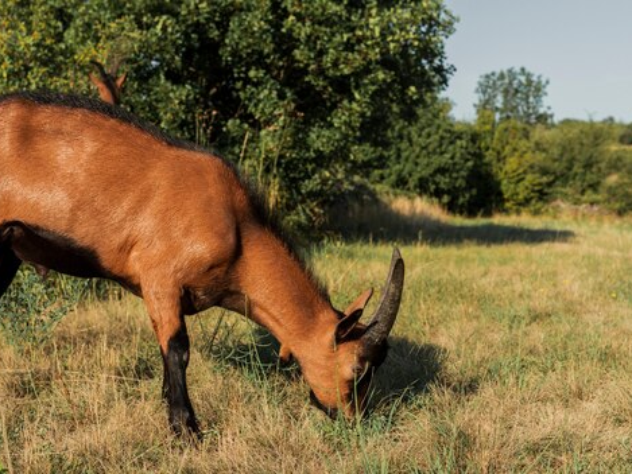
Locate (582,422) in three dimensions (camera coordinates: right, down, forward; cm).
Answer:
(159, 110, 397)

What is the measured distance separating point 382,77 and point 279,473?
1047 cm

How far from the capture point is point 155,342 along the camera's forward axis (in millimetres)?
5392

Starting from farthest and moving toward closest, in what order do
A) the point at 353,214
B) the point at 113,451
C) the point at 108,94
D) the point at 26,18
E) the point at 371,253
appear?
1. the point at 353,214
2. the point at 26,18
3. the point at 371,253
4. the point at 108,94
5. the point at 113,451

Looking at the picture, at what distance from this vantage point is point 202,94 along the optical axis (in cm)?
1381

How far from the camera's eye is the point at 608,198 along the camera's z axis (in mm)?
31627

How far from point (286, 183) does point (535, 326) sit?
7.60 metres

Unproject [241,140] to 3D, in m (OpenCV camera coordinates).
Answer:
(-1.48, -1.92, 13.31)

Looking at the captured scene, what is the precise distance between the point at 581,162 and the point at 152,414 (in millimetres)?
33652

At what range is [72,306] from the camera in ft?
19.2

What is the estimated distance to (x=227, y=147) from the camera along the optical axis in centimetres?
1324

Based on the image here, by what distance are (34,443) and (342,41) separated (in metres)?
10.5

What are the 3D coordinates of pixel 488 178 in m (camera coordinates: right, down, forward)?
(8.43, -2.87, 32.59)

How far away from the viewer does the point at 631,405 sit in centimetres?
422

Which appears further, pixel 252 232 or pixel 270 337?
pixel 270 337

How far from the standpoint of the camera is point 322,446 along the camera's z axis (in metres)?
3.59

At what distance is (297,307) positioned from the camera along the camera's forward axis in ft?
12.5

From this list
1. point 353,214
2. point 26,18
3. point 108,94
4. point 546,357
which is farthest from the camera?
point 353,214

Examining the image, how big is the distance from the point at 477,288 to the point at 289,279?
526 cm

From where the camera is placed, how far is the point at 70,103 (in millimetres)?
3888

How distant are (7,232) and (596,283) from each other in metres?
8.13

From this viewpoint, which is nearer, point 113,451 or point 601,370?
point 113,451

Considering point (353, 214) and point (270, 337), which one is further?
point (353, 214)
